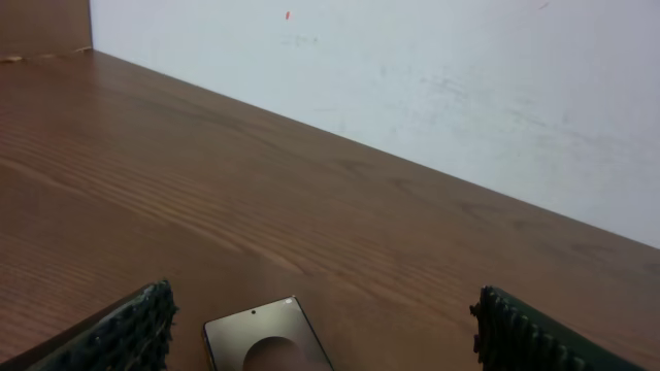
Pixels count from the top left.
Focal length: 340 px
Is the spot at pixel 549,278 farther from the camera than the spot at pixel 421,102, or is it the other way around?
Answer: spot at pixel 421,102
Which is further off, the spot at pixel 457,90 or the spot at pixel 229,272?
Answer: spot at pixel 457,90
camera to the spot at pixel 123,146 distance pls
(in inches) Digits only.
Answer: 15.7
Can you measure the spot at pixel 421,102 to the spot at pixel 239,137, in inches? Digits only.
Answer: 11.9
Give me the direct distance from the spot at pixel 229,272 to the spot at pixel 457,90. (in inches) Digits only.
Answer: 17.7
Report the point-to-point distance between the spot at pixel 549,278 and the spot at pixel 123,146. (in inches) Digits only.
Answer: 22.1
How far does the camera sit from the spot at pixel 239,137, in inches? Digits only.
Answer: 19.7
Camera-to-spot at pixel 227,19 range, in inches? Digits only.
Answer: 21.7
